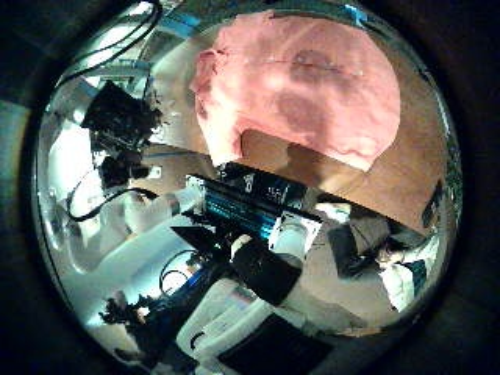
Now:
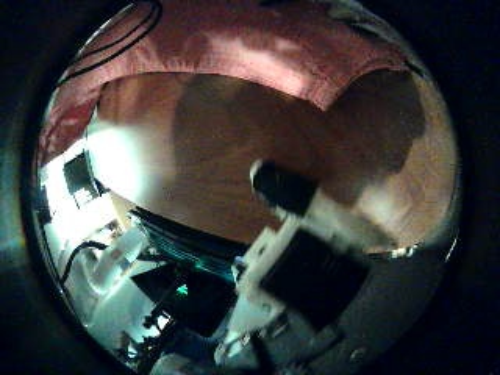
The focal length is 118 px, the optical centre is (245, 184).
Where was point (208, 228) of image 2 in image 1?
[295, 178]
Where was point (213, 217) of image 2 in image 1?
[300, 173]
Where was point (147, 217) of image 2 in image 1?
[212, 181]
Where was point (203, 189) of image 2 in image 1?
[302, 162]
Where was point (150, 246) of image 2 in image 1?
[199, 205]
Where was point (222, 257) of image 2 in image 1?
[272, 212]
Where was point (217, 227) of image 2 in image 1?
[300, 177]
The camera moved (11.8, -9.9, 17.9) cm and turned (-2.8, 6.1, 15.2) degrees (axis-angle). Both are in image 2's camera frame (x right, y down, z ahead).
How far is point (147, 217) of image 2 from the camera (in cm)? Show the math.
Match in image 1: (212, 181)
Lens distortion: too large to triangulate
Depth: about 30.3 cm
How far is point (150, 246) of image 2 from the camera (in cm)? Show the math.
Match in image 1: (199, 205)
Lens distortion: too large to triangulate
Depth: about 33.5 cm
